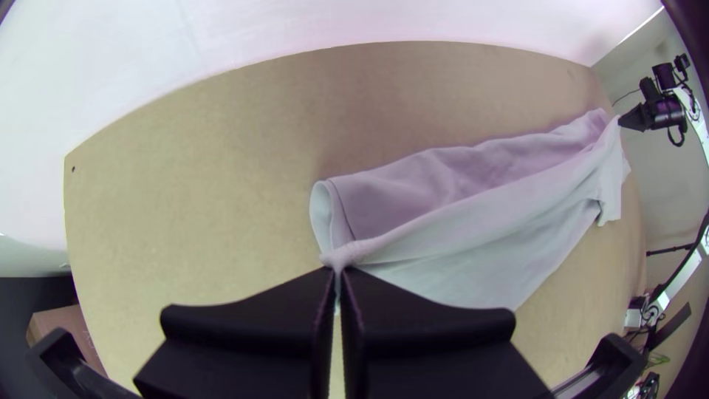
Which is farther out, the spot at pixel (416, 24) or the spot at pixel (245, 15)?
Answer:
The spot at pixel (416, 24).
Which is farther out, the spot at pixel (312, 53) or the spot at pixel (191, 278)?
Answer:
The spot at pixel (312, 53).
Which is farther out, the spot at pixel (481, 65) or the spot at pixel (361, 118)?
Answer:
The spot at pixel (481, 65).
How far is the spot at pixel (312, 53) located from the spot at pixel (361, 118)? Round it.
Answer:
Approx. 9 centimetres.
